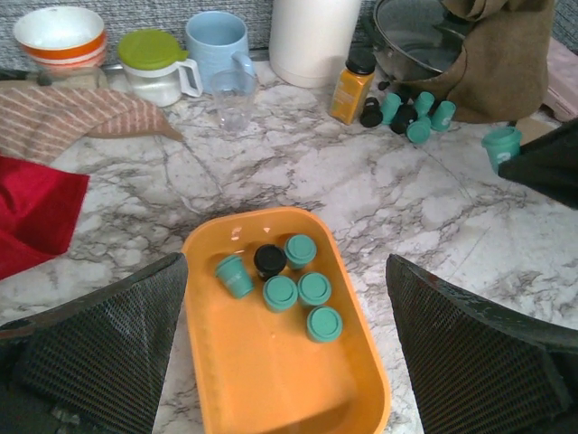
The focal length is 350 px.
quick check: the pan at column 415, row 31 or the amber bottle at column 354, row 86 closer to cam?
The amber bottle.
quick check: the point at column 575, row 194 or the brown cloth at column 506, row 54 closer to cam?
The point at column 575, row 194.
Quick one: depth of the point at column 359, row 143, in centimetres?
55.8 centimetres.
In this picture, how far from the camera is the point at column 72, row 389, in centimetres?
7.4 centimetres.
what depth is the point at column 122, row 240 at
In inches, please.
16.7 inches.
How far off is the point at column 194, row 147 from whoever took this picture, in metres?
0.511 metres.
